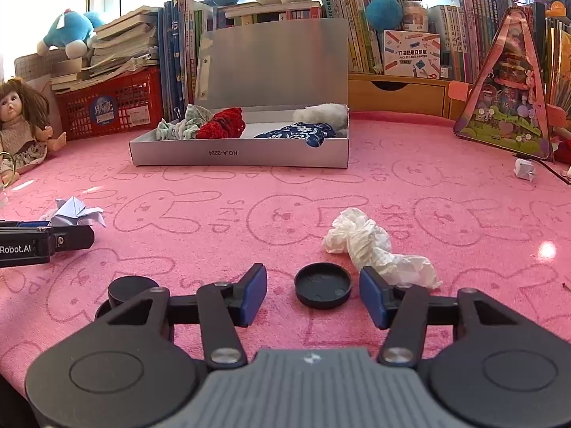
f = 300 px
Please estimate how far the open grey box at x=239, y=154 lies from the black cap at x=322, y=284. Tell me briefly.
It's about 21.8 centimetres.
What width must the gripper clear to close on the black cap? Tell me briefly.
My estimate is 3.3 centimetres.
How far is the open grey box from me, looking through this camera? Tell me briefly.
Approximately 33.7 centimetres.
